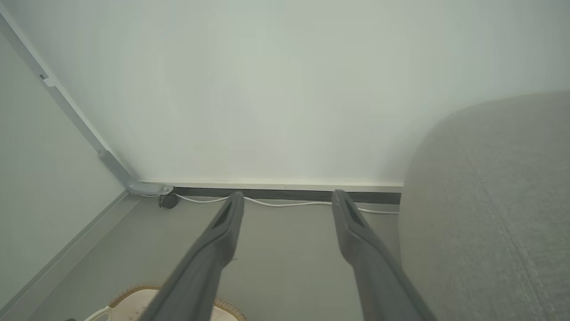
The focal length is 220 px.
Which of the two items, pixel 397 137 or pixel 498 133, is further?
pixel 397 137

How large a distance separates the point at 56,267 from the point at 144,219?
28.3 centimetres

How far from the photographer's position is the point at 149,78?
0.566 metres

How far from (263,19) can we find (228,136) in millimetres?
310

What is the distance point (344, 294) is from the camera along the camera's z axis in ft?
1.517

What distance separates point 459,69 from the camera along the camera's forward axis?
0.378 m

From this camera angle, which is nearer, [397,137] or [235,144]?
[397,137]

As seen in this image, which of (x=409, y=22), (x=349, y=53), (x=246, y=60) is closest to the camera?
(x=409, y=22)

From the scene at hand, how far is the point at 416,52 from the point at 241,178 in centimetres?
57.1

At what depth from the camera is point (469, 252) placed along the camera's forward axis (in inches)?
6.67

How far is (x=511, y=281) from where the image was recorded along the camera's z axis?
0.430 feet

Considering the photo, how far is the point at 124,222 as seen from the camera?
84.1cm

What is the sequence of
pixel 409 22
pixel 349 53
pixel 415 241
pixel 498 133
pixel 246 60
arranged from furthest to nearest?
pixel 246 60, pixel 349 53, pixel 409 22, pixel 415 241, pixel 498 133

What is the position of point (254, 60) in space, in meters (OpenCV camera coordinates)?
(-0.063, -0.250, 0.467)

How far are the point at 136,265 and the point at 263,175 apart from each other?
1.551 feet

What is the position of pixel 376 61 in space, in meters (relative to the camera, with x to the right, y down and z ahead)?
(0.177, -0.217, 0.407)

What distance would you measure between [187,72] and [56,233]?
0.658m

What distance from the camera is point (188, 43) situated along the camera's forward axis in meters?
0.479

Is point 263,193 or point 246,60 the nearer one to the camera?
point 246,60

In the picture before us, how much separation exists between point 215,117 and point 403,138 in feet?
1.560

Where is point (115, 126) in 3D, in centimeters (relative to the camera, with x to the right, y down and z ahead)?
(-56.8, -16.9, 73.0)

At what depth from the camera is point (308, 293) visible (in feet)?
1.573

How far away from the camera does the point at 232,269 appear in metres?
0.568
